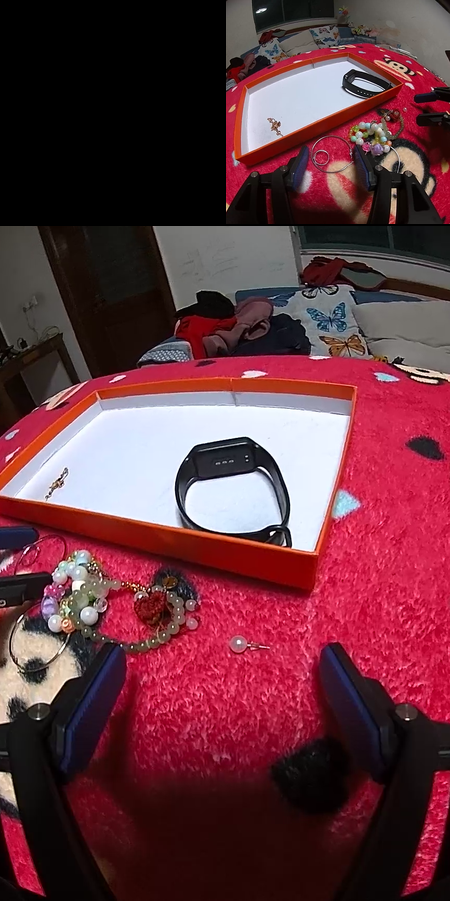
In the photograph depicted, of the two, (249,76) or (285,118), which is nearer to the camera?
(285,118)

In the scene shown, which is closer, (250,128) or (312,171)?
(312,171)

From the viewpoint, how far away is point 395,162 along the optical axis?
10.8cm

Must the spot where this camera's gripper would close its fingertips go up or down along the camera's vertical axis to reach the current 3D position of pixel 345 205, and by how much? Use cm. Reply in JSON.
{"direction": "down", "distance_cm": 5.1}

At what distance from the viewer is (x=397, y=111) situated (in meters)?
0.158

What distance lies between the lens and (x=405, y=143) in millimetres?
125

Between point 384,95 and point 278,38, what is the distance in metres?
1.802

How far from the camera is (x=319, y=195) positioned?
8.4 cm

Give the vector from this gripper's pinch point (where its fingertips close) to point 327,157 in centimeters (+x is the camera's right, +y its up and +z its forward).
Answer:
(-0.4, -0.8, -1.3)

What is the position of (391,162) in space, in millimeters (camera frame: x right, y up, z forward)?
(68, -61, 109)

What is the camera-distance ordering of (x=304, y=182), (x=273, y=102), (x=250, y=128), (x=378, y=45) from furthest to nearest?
(x=378, y=45)
(x=273, y=102)
(x=250, y=128)
(x=304, y=182)

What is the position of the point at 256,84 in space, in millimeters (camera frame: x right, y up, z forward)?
(-193, 71, 190)

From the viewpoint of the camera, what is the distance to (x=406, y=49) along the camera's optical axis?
1.344m

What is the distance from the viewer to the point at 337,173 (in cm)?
10.2

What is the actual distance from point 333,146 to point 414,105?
191 millimetres

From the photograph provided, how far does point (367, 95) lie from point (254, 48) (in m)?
1.835

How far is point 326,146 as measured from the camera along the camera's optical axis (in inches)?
4.87

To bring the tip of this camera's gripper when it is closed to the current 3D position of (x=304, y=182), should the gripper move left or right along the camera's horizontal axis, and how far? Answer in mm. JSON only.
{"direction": "left", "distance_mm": 28}

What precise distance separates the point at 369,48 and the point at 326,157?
0.528m

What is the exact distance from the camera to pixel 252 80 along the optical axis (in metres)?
0.255

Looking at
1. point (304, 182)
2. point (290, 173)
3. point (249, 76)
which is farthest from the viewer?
point (249, 76)

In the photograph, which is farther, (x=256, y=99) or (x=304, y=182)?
(x=256, y=99)

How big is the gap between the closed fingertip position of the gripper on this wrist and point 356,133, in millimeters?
37

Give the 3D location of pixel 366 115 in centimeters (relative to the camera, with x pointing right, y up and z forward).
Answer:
(4.3, -0.6, 15.9)

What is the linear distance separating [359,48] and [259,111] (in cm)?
47.4

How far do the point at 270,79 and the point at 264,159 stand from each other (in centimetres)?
19.0

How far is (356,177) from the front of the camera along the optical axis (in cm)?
9.9
